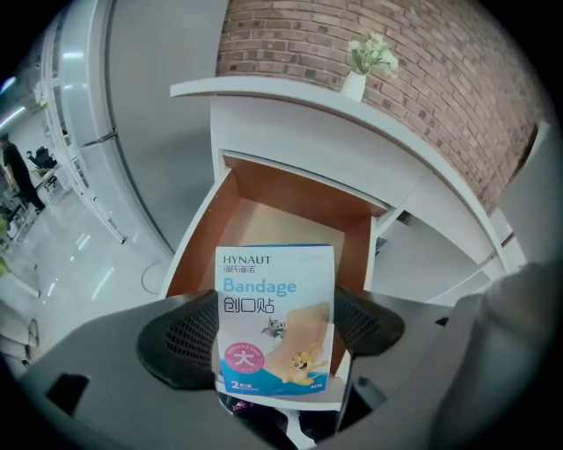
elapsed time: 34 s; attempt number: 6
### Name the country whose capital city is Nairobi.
Nairobi is the capital of Kenya.

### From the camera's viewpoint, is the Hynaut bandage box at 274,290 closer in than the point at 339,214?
Yes.

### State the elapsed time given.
The elapsed time is 34 seconds.

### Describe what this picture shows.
A gripper with dark fingers holds a small printed box above an open, empty drawer in a white piece of furniture, with a brick-patterned wall and a vase of pale flowers behind it.

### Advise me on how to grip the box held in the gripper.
Hold it gently by its two sides so the thin cardboard isn't crushed.

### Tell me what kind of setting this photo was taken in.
It is an indoor room with a shiny pale floor, a brick-patterned wall and white furniture.

